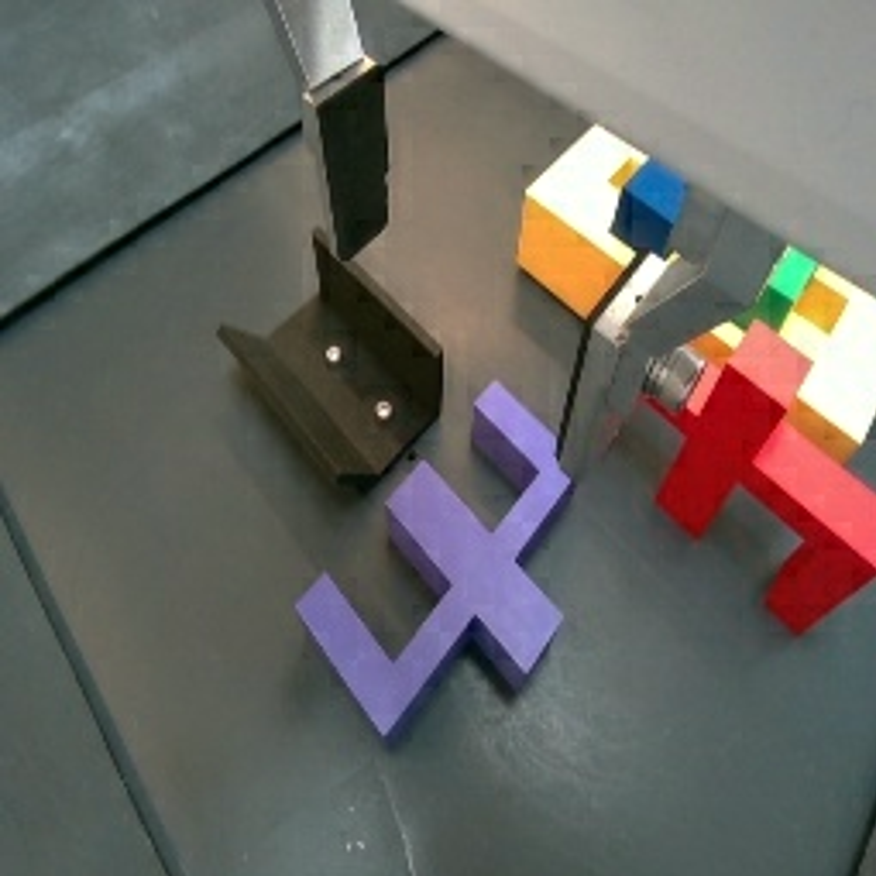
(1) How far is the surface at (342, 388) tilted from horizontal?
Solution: 0°
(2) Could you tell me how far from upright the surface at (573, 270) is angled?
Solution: 0°
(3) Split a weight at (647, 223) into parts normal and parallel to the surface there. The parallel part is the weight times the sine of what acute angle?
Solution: 89°
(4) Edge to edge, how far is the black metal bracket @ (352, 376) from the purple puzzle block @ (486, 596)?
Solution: 23 millimetres
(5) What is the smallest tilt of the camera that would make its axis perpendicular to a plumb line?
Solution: 56°
